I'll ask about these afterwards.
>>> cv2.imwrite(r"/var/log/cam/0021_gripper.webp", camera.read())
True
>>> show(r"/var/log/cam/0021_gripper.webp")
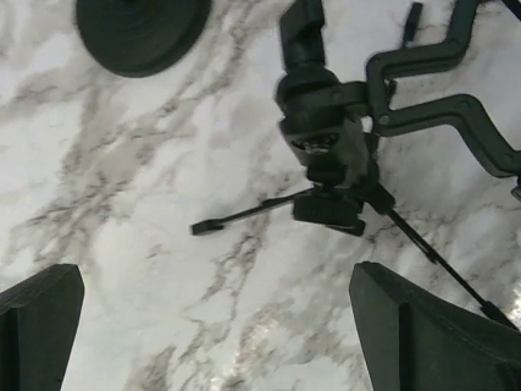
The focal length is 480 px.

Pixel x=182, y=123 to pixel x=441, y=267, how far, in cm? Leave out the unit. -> 19.5
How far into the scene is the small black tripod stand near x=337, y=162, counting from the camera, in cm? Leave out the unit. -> 21.0
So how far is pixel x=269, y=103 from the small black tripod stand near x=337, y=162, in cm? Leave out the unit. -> 12.7
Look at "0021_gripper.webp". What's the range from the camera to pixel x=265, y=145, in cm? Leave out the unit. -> 32.3
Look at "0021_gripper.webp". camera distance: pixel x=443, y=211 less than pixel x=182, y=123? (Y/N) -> Y
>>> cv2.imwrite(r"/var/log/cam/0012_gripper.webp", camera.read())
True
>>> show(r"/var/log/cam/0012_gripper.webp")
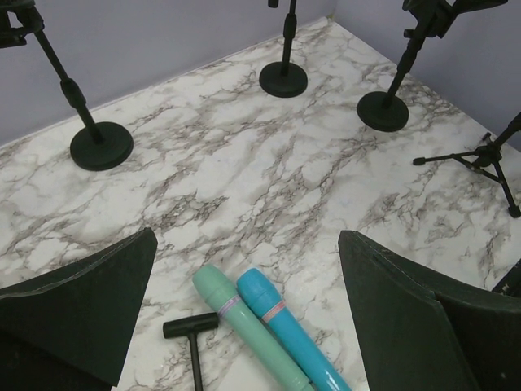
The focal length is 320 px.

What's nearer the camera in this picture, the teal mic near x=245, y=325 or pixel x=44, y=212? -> teal mic near x=245, y=325
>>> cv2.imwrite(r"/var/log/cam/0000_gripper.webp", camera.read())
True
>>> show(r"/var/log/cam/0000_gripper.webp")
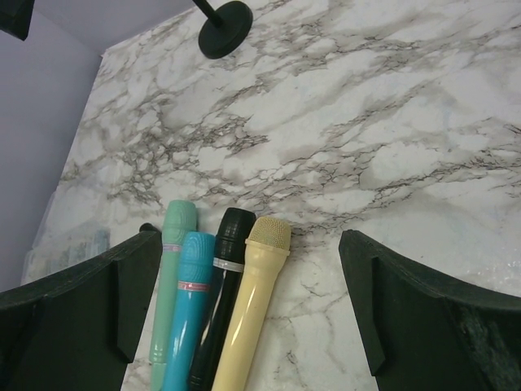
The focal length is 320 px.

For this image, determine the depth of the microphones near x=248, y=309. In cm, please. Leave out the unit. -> 32.6
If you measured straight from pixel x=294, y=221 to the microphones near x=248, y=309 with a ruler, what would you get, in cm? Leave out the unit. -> 11.0
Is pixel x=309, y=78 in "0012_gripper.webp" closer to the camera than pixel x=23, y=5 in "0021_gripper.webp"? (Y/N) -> N
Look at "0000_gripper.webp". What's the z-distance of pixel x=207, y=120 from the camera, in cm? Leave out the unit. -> 51.0
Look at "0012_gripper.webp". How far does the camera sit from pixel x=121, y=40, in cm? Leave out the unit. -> 59.3
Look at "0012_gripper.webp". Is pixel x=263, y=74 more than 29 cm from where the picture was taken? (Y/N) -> Y
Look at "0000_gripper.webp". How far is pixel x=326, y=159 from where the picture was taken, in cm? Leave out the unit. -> 37.6
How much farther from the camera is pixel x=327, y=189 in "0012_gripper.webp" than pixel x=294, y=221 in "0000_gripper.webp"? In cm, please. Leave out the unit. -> 20.2
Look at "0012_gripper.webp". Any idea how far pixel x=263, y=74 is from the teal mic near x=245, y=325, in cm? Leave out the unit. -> 53.2
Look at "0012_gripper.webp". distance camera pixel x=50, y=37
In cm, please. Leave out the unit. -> 52.1
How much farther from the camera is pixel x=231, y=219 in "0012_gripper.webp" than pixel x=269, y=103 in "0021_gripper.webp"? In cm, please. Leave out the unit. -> 20.6
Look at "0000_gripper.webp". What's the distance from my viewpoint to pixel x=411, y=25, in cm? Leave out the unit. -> 37.2
